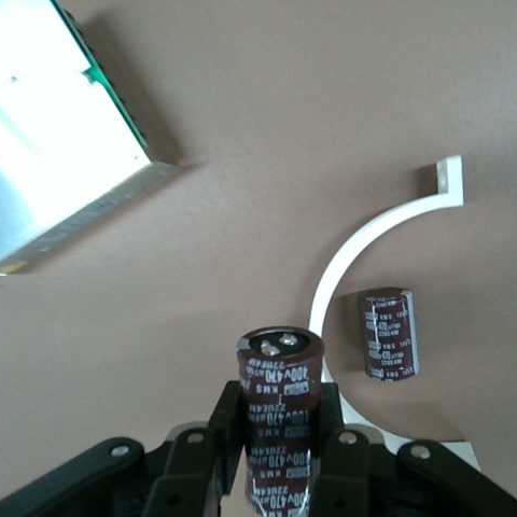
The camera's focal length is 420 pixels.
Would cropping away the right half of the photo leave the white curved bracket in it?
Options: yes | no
no
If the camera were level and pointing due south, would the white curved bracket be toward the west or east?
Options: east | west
west
